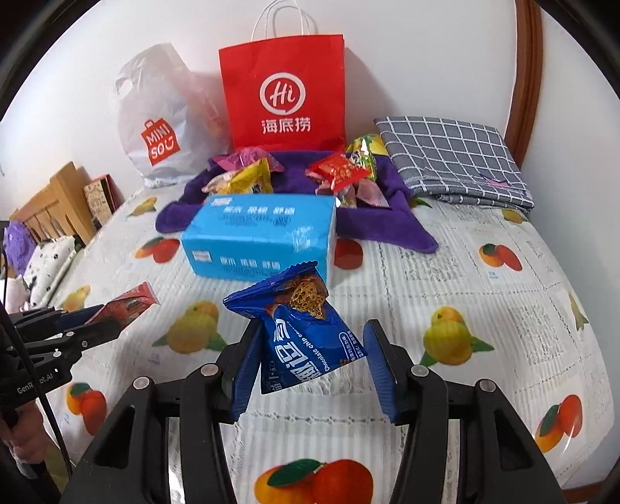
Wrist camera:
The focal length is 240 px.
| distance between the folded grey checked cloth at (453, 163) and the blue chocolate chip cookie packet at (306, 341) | 466 mm. |
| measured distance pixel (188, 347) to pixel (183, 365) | 19 mm. |
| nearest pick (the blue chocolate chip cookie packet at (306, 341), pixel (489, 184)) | The blue chocolate chip cookie packet at (306, 341). |
